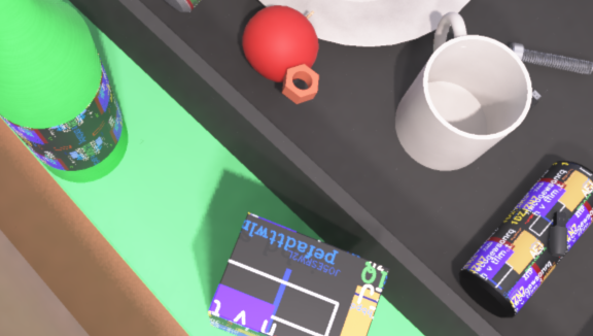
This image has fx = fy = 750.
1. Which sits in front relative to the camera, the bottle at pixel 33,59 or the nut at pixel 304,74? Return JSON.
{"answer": "bottle"}
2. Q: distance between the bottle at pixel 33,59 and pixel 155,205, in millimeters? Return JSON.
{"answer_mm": 229}
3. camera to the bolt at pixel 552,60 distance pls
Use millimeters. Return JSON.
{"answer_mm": 669}
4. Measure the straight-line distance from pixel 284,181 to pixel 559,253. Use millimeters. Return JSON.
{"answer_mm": 215}
